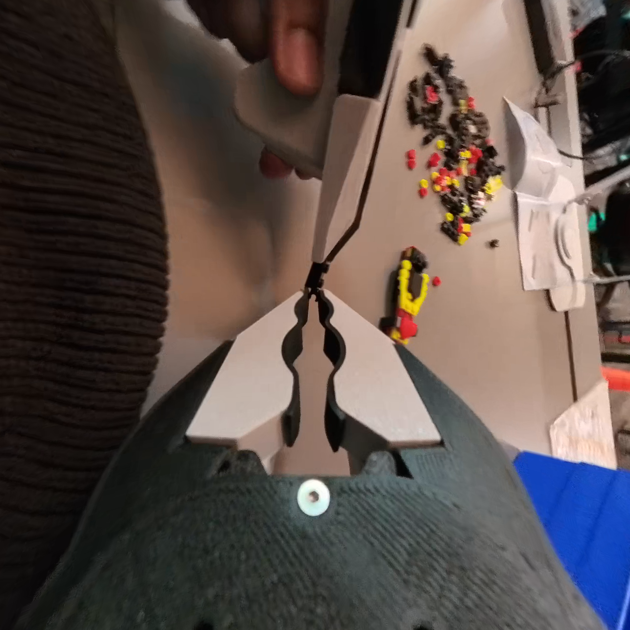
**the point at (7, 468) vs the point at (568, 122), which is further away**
The point at (568, 122)

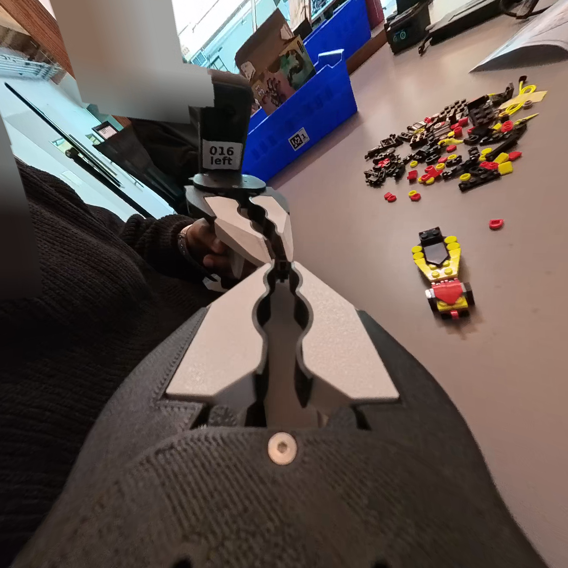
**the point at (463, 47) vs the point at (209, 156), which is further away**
The point at (463, 47)

